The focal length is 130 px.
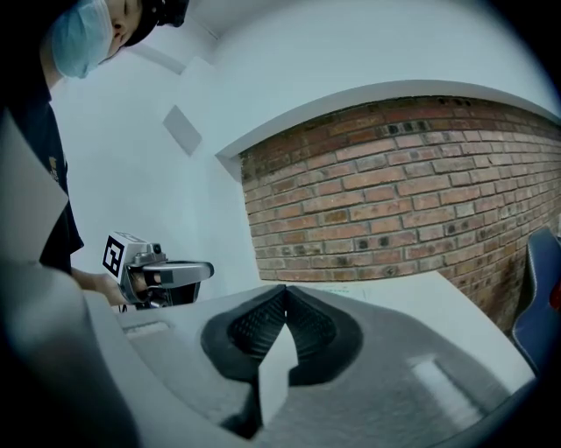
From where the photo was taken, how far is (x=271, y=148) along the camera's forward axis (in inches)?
23.50

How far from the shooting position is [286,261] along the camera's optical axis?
600 millimetres

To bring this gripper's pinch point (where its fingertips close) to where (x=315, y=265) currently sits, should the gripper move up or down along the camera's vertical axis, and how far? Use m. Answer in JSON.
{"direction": "down", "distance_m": 0.135}

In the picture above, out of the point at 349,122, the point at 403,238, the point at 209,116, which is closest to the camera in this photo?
the point at 403,238

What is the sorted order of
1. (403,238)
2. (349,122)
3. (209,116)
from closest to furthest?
(403,238) < (349,122) < (209,116)

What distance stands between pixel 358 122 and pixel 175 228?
86.9cm

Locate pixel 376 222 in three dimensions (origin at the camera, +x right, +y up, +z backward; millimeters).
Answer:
(340, -4, -433)

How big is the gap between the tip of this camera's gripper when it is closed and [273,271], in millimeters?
566

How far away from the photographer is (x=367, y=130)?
1.351ft

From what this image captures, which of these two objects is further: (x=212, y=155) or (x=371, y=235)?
(x=212, y=155)

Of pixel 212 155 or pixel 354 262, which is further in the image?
pixel 212 155

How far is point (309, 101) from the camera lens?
355mm

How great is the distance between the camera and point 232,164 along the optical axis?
0.650 metres

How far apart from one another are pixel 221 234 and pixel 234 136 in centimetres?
43.4

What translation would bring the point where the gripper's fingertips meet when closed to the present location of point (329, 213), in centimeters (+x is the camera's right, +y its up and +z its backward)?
(18.4, 8.7, -40.0)

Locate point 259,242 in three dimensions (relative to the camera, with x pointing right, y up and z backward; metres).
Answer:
(-0.122, -0.107, -0.657)

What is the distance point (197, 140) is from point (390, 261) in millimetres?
997

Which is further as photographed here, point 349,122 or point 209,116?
point 209,116

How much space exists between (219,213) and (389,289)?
2.442 feet

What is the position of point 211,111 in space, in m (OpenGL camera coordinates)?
(-0.390, 0.595, -0.540)

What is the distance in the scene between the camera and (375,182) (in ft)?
1.389

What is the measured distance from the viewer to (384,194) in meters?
0.414

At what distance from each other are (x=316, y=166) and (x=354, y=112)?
293mm

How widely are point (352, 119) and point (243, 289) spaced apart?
35.36 inches

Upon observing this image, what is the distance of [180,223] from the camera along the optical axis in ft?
1.587

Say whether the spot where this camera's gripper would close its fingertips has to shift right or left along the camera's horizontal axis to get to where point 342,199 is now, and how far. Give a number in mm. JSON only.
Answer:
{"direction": "right", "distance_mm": 230}

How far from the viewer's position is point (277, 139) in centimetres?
58.0
